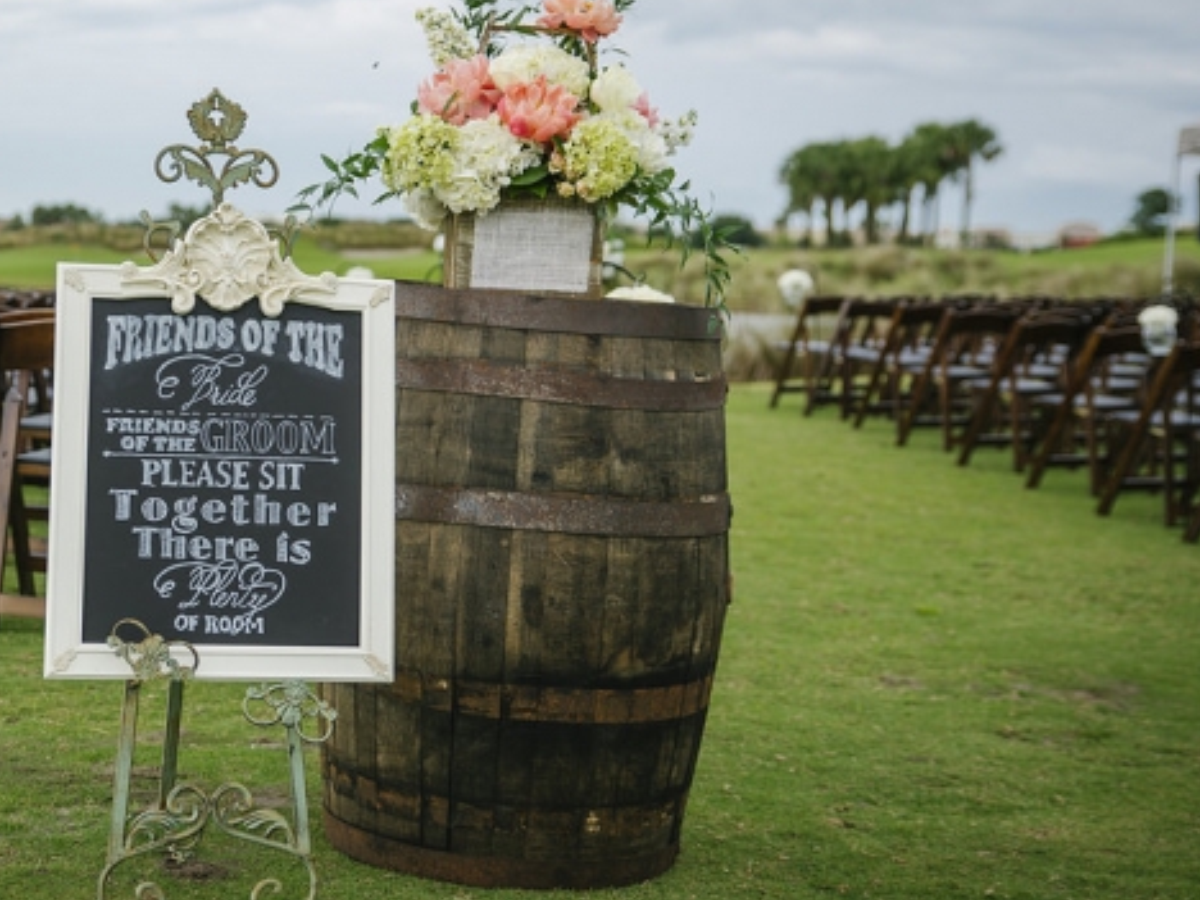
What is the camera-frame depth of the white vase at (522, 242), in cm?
416.0
